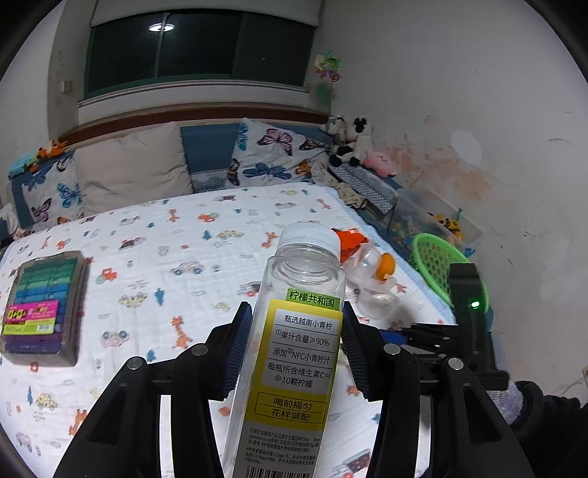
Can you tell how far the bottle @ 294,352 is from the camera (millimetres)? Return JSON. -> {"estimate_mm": 91}
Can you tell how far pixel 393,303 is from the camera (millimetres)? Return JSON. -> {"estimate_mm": 324}
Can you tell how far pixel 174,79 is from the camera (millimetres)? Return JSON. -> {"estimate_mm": 1262}
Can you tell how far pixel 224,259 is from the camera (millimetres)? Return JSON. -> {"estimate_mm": 374}
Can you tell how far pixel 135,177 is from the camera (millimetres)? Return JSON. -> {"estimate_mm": 826}
